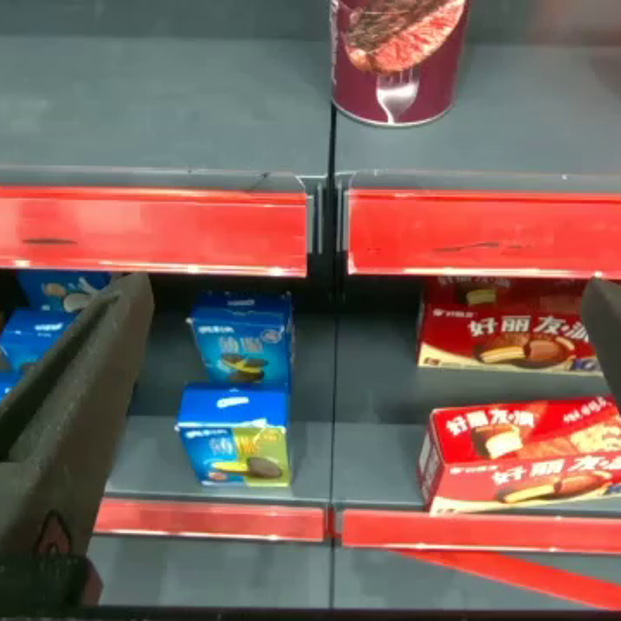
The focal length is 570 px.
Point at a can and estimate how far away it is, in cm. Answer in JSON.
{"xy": [395, 37], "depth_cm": 25.6}
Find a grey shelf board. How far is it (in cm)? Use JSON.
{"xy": [549, 126], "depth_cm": 28.8}
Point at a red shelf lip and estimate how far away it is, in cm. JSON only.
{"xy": [138, 230], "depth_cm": 27.6}
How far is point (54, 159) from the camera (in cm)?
27.6
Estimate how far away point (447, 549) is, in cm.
60.7
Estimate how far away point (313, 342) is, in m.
0.695
